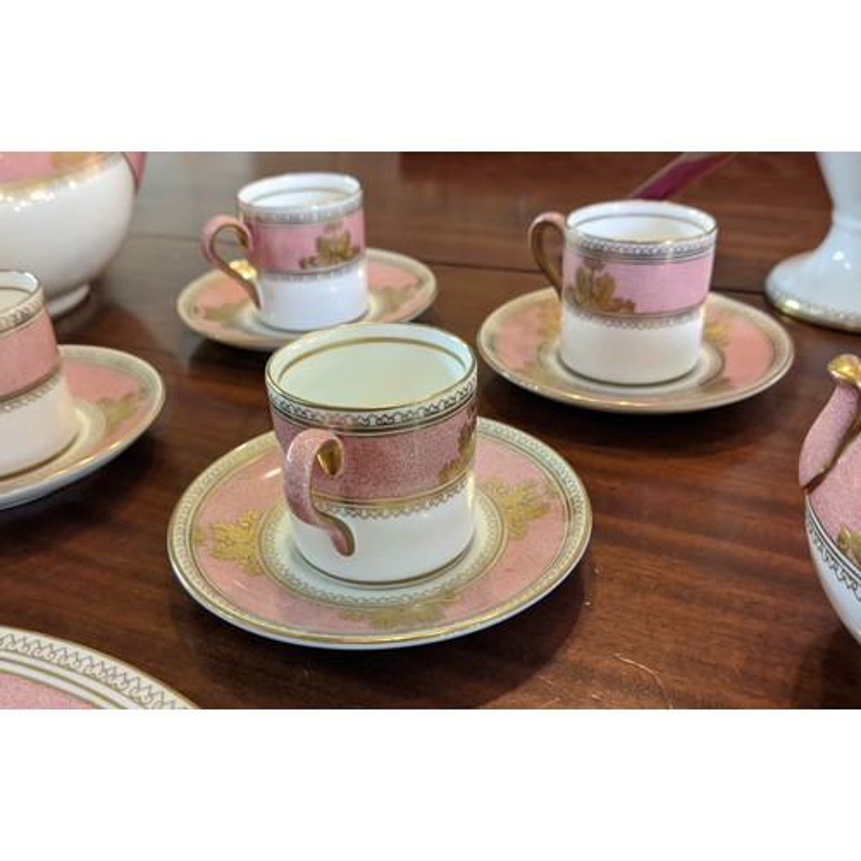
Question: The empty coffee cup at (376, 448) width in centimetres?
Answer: 5.1

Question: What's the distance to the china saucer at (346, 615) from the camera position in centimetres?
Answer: 38.0

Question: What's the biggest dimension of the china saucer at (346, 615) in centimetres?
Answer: 11.8

